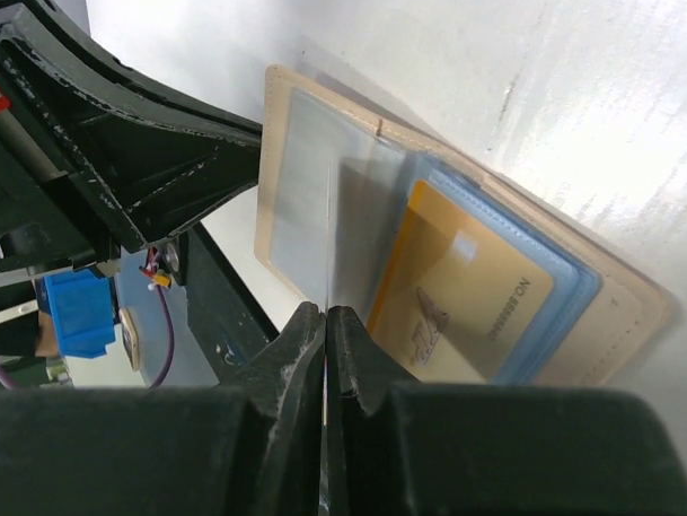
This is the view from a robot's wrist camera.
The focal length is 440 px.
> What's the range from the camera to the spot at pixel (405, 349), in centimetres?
roughly 17.3 cm
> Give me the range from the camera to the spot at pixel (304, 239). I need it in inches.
roughly 8.0 in
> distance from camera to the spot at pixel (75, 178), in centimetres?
roughly 17.2 cm
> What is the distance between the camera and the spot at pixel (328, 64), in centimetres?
roughly 18.3 cm
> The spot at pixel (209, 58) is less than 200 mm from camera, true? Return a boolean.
false
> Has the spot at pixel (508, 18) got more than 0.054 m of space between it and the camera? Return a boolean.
true
